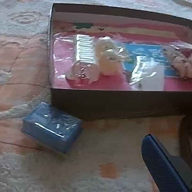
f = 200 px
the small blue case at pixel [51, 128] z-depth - 146 mm.
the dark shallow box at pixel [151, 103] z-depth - 189 mm.
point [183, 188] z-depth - 71 mm.
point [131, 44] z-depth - 310 mm.
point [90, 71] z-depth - 189 mm.
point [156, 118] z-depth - 206 mm.
